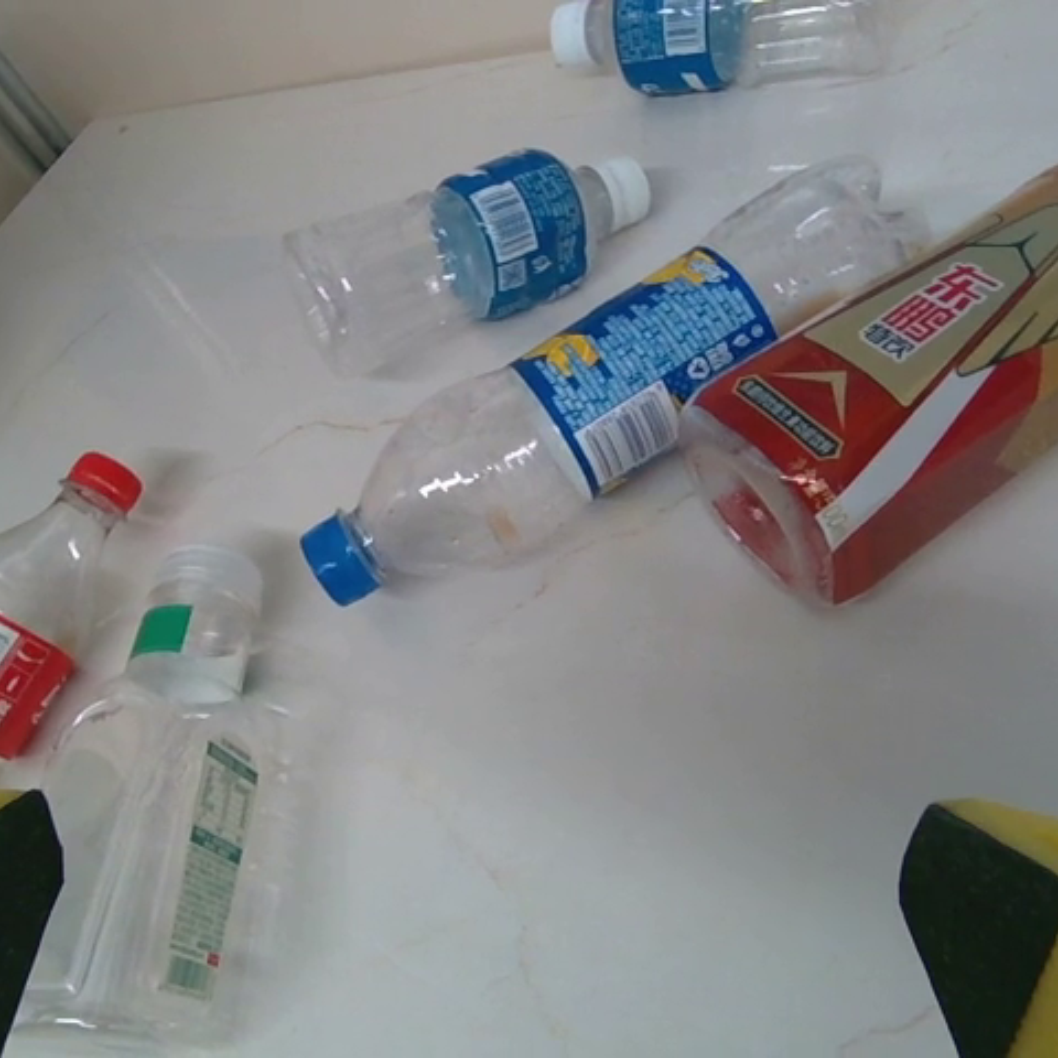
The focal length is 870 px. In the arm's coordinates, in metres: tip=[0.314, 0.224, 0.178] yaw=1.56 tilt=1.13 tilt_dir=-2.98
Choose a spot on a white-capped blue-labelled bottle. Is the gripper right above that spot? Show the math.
White-capped blue-labelled bottle: at (494, 243)
Spot straight below the gripper: (698, 1024)
Error right in the picture ~ -0.032 m
Error up in the picture ~ 0.267 m
Picture right, in the arm's axes = (cos(yaw), sin(yaw)) = (cos(1.56), sin(1.56)) = (0.011, 1.000)
Picture up, in the arm's axes = (-sin(yaw), cos(yaw)) = (-1.000, 0.011)
Move = error right * picture right + error up * picture up = -0.032 * (0.011, 1.000) + 0.267 * (-1.000, 0.011) = (-0.267, -0.029) m
Target = tip + move = (0.314, 0.224) + (-0.267, -0.029) = (0.047, 0.195) m
Distance to move = sqrt((-0.267)**2 + (-0.029)**2) = 0.269 m
Lined up (within 0.02 m)? 0.269 >= 0.02, so no
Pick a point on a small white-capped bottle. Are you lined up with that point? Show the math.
Small white-capped bottle: at (155, 783)
Spot straight below the gripper: (698, 1024)
Error right in the picture ~ -0.146 m
Error up in the picture ~ 0.063 m
Picture right, in the arm's axes = (cos(yaw), sin(yaw)) = (cos(1.56), sin(1.56)) = (0.011, 1.000)
Picture up, in the arm's axes = (-sin(yaw), cos(yaw)) = (-1.000, 0.011)
Move = error right * picture right + error up * picture up = -0.146 * (0.011, 1.000) + 0.063 * (-1.000, 0.011) = (-0.065, -0.145) m
Target = tip + move = (0.314, 0.224) + (-0.065, -0.145) = (0.249, 0.079) m
Distance to move = sqrt((-0.065)**2 + (-0.145)**2) = 0.159 m
Lined up (within 0.02 m)? 0.159 >= 0.02, so no
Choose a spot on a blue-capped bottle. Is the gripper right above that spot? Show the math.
Blue-capped bottle: at (483, 474)
Spot straight below the gripper: (698, 1024)
Error right in the picture ~ -0.040 m
Error up in the picture ~ 0.153 m
Picture right, in the arm's axes = (cos(yaw), sin(yaw)) = (cos(1.56), sin(1.56)) = (0.011, 1.000)
Picture up, in the arm's axes = (-sin(yaw), cos(yaw)) = (-1.000, 0.011)
Move = error right * picture right + error up * picture up = -0.040 * (0.011, 1.000) + 0.153 * (-1.000, 0.011) = (-0.153, -0.038) m
Target = tip + move = (0.314, 0.224) + (-0.153, -0.038) = (0.161, 0.186) m
Distance to move = sqrt((-0.153)**2 + (-0.038)**2) = 0.158 m
Lined up (within 0.02 m)? 0.158 >= 0.02, so no
